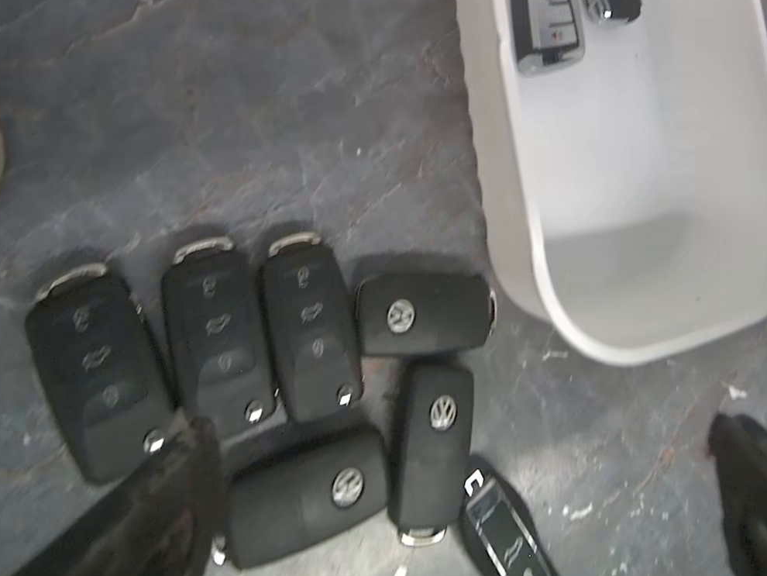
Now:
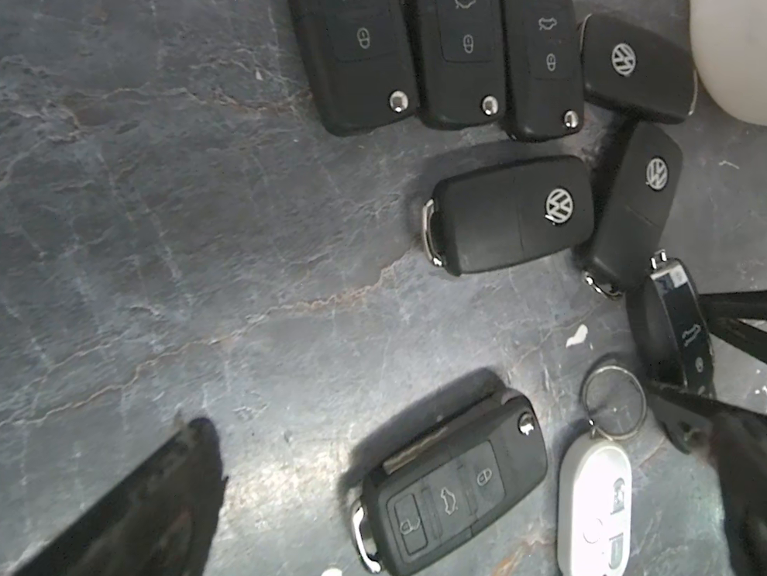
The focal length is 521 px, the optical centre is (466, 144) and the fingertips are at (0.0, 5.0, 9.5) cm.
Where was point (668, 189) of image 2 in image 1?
[460, 423]
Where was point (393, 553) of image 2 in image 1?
out of view
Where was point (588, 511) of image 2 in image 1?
out of view
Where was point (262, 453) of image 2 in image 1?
out of view
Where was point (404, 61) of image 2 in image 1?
[157, 400]
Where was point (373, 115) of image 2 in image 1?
[127, 463]
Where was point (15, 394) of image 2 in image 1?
out of view
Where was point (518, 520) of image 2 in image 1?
out of view
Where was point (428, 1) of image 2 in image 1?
[178, 337]
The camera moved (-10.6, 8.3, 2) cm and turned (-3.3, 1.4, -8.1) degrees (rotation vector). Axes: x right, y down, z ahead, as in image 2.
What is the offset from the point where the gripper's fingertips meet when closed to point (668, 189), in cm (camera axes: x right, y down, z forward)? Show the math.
Same point in image 1: (460, 423)
Lens distortion: small
With the camera's turn undone = (460, 423) rotated by (3.3, -1.4, 8.1) degrees = (412, 382)
Parallax in x = 412 - 668 = -256 px
Pixels from centre = 412 - 466 = -54 px
Depth = (focal length · move right - pixels from centre · move ahead) / parallax = (521 · (-10.6) - (-54) · 2) / (-256) = (-5522.6 - (-108)) / (-256) = -5414.6 / (-256) = 21.2 cm
Right of the camera = (x - centre x) · depth / focal length = (668 - 466) · 21.2 / 521 = 8.2 cm
Down from the camera = (y - centre y) · depth / focal length = (189 - 144) · 21.2 / 521 = 1.8 cm
Offset = (right, down, depth) - fingertips = (8.2, 1.8, 21.2) - (0.0, 5.0, 9.5) = (8.2, -3.2, 11.7) cm
Would closing now pinch that exact spot? no
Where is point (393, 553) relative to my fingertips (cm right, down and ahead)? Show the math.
Same point in image 1: out of view, so can't triangulate
Depth by eye ≈ 16.1 cm
Right of the camera ≈ -2.3 cm
Down from the camera ≈ 11.8 cm
Offset = (right, down, depth) - fingertips = (-2.3, 11.8, 16.1) - (0.0, 5.0, 9.5) = (-2.3, 6.8, 6.6) cm
Would closing now pinch that exact spot? no
